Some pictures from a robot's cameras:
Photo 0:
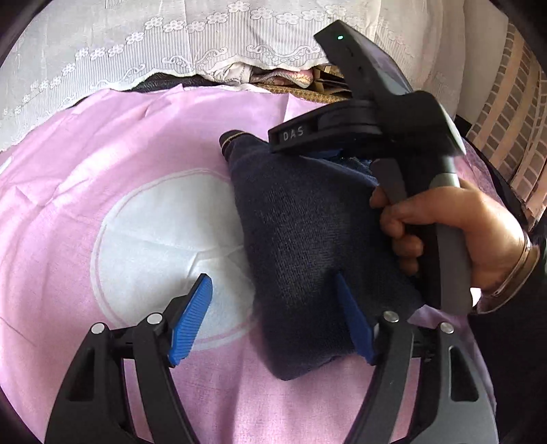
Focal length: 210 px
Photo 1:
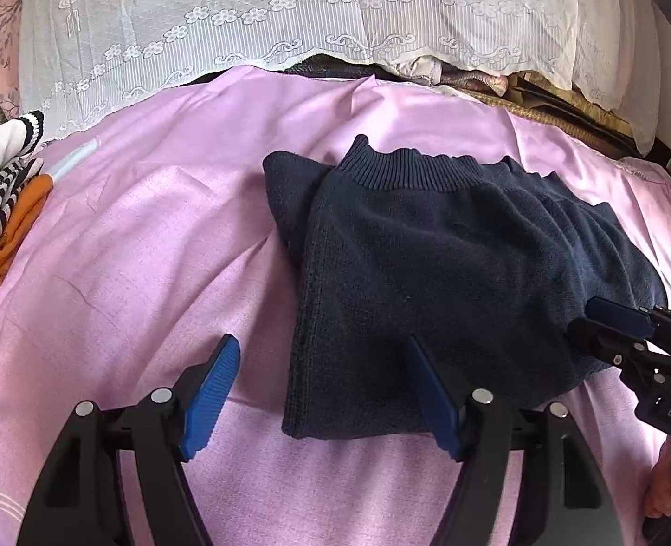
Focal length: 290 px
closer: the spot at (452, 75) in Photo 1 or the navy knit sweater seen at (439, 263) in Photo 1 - the navy knit sweater seen at (439, 263) in Photo 1
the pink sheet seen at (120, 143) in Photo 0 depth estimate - 21 cm
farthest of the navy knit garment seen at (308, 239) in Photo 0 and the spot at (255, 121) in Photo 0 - the spot at (255, 121) in Photo 0
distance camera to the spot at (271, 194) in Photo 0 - 14 cm
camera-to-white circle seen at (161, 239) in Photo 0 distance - 14 cm
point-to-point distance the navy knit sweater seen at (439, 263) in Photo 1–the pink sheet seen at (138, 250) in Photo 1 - 17 cm
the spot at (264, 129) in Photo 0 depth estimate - 28 cm
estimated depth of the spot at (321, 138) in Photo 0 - 12 cm
